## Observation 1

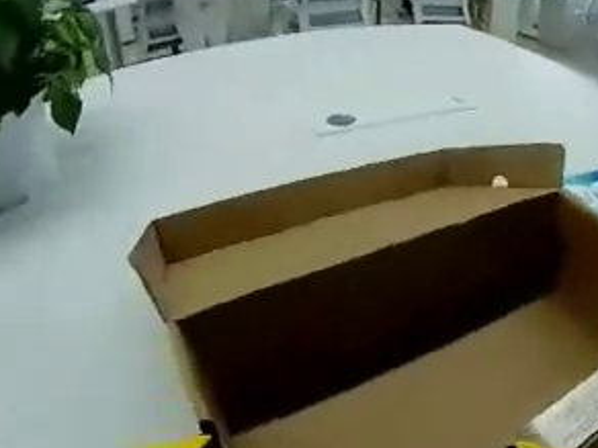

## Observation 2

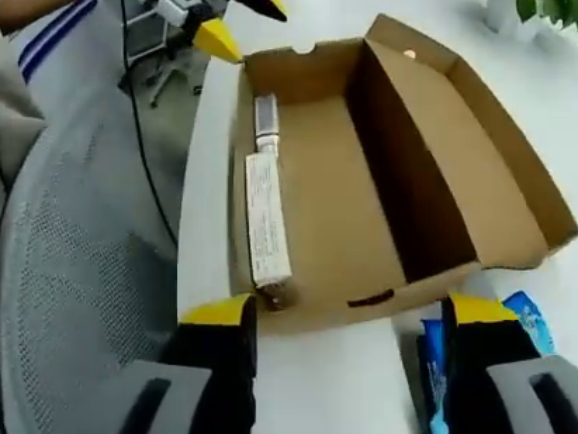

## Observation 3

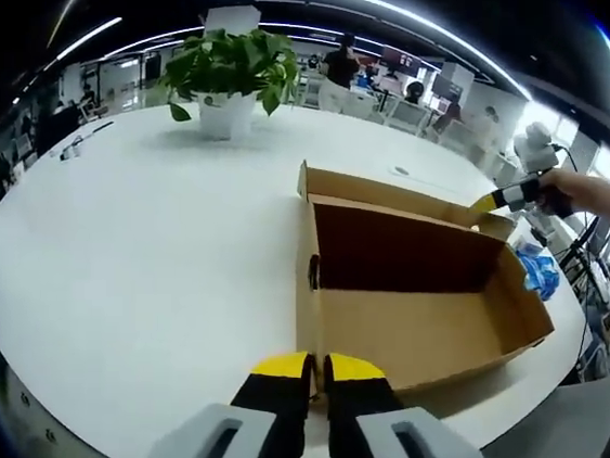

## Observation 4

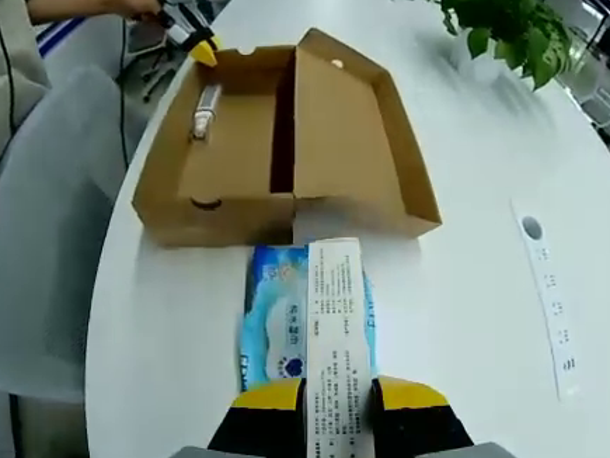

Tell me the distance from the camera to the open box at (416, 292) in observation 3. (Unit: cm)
24.6 cm

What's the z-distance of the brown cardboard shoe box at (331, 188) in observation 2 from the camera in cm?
30.6 cm

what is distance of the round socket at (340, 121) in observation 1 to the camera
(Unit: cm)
59.9 cm

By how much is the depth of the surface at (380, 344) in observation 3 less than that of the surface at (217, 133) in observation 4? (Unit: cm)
21.5 cm

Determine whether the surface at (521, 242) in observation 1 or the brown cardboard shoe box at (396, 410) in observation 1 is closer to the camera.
the brown cardboard shoe box at (396, 410) in observation 1

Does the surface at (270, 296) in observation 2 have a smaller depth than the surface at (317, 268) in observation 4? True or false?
false

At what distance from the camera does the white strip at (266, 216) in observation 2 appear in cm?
23.1 cm

